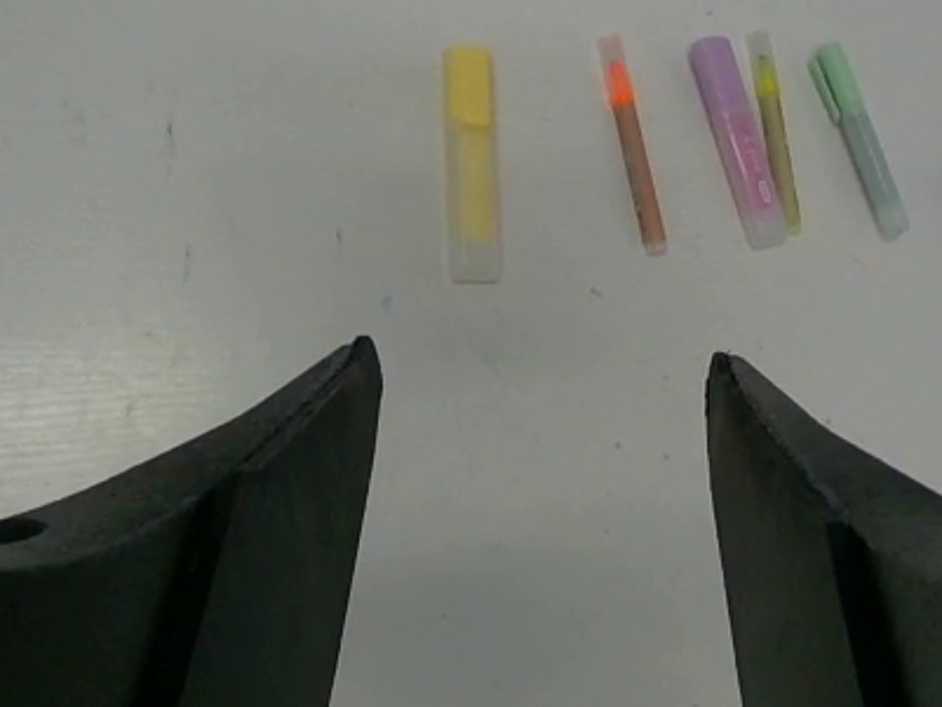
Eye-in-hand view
How far to the left or right of where the gripper is pointing is the green pen at (832,73)?
15 centimetres right
How far must the end effector move forward until its tips are level with the yellow pen at (468,62)?
29 centimetres
Tell me whether the jaws would still fall short of the green pen at (832,73) once pushed 20 centimetres along their axis.
yes
What left-right shift would put the TCP in line with the yellow pen at (468,62)?
5 centimetres left
